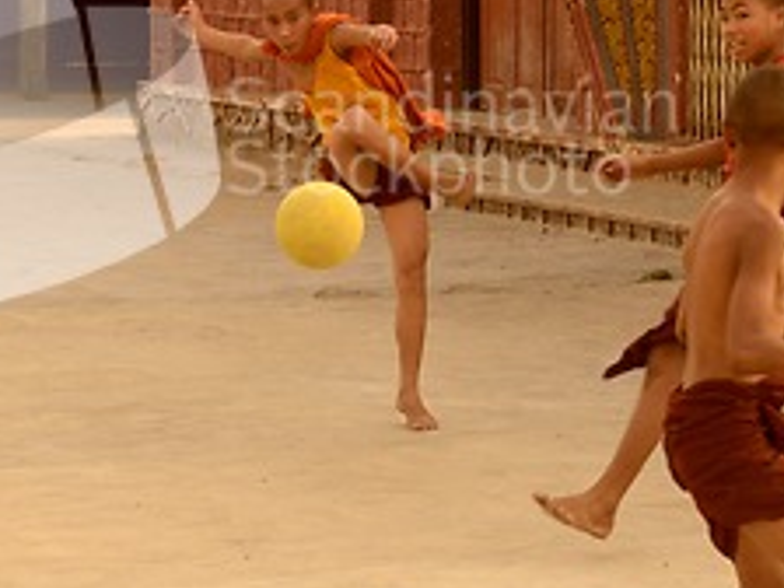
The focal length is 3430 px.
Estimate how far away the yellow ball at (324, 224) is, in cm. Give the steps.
Edges: (274, 224), (365, 224)
True size ~ 27.0 cm
Size in the image = 365 - 274 = 91 px
Distance from the camera = focal length * true size / size in the image = 3430 * 27.0 / 91 = 1017.7 cm
